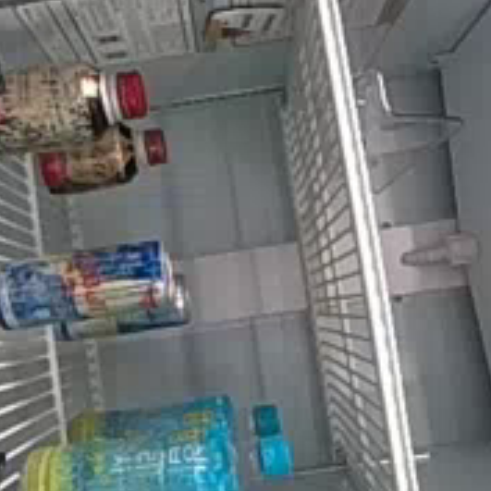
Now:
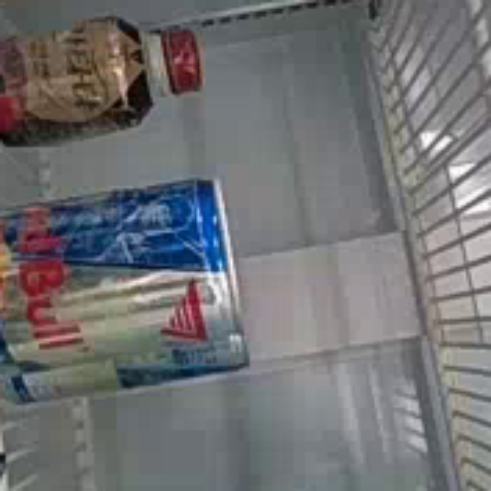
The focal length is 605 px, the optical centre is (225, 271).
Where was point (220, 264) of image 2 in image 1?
[163, 276]
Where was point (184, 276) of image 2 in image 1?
[147, 282]
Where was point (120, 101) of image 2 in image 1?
[119, 172]
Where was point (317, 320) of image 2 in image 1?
[242, 297]
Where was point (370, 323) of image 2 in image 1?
[275, 299]
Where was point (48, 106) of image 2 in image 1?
[78, 175]
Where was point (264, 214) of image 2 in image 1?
[212, 228]
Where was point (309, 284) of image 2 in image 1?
[238, 274]
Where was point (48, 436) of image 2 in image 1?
[74, 364]
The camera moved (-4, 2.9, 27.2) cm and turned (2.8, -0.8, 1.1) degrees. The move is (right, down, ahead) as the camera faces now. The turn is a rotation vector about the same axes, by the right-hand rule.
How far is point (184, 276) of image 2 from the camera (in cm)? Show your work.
In image 1: (147, 282)
Lens distortion: small
Without the rotation = (147, 282) rotated by (-2.8, 0.8, -1.1) degrees = (156, 313)
Shift in y = 313 - 276 = 37 px
Pixels from centre = 313 - 271 = 42 px
Depth = (focal length * move down - pixels from centre * move ahead) / shift = (605 * 2.9 - 42 * 27.2) / 37 = (1754.5 - 1142.4) / 37 = 612.1 / 37 = 16.5 cm
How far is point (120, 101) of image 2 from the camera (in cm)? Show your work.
In image 1: (119, 172)
Lens distortion: small
Without the rotation = (119, 172) rotated by (-2.8, 0.8, -1.1) degrees = (127, 204)
Shift in y = 204 - 101 = 103 px
Pixels from centre = 204 - 271 = -67 px
Depth = (focal length * move down - pixels from centre * move ahead) / shift = (605 * 2.9 - (-67) * 27.2) / 103 = (1754.5 - (-1822.4)) / 103 = 3576.9 / 103 = 34.7 cm
